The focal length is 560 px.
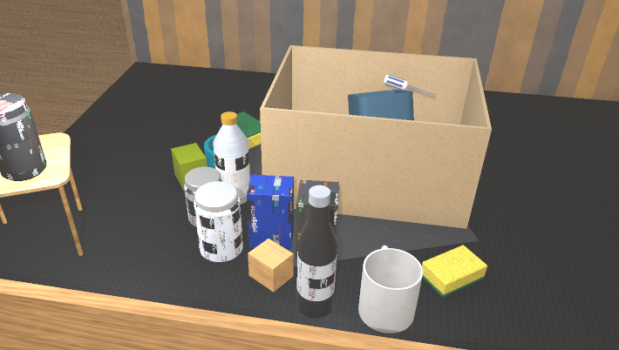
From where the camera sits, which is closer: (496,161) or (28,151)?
(28,151)

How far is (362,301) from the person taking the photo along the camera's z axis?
873mm

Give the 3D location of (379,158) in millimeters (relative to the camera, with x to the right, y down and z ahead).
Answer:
(127, -29, 1021)

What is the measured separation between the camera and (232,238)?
960 mm

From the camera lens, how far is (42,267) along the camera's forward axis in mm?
964

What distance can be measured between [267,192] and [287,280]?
0.155m

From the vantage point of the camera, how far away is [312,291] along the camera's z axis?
0.853 meters

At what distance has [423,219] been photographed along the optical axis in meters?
1.084

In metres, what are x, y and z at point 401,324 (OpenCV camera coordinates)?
(0.142, 0.231, 0.861)

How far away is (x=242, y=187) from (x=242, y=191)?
0.42 inches

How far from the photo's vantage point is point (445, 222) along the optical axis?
1.080 metres

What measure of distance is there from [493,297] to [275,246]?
0.375m

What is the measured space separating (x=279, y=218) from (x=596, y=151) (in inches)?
31.83

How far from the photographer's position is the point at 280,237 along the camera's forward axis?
1000mm

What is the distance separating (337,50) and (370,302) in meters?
0.601

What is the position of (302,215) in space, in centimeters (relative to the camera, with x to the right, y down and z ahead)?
(-1.1, 6.9, 94.3)

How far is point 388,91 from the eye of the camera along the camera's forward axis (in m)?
1.250

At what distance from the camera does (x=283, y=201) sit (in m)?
0.953

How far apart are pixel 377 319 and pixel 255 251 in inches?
9.06
